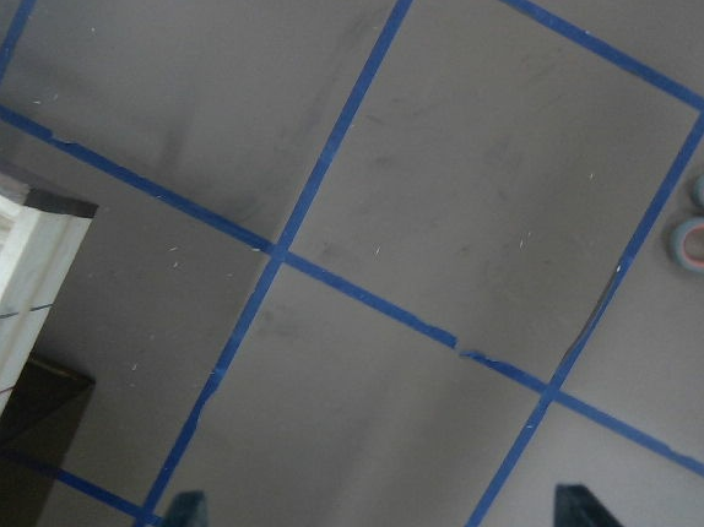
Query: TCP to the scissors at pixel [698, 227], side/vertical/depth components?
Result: 256 mm right, 79 mm up, 274 mm forward.
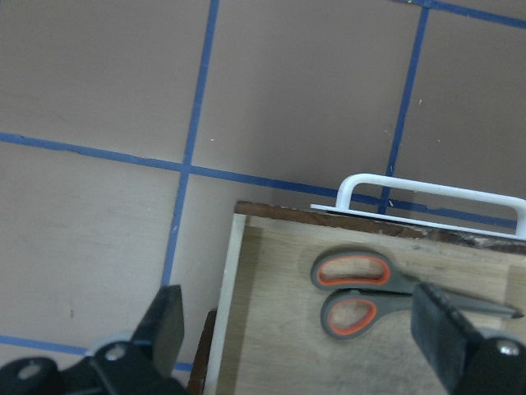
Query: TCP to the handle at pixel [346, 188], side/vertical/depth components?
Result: 46 mm right, 14 mm up, 151 mm forward.
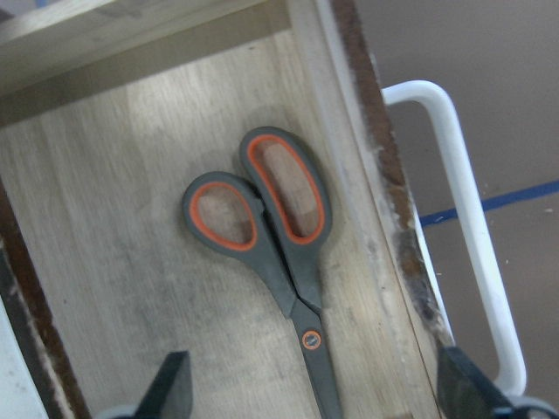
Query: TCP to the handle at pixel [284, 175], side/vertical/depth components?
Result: 11 mm left, 71 mm up, 76 mm forward.
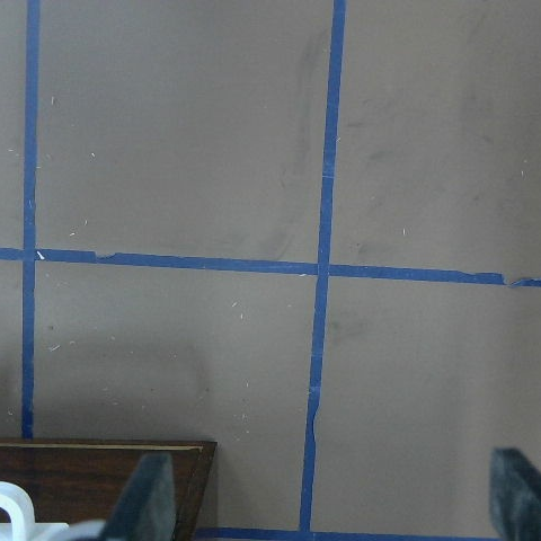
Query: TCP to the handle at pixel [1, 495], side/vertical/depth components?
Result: 163 mm left, 71 mm down, 104 mm forward.
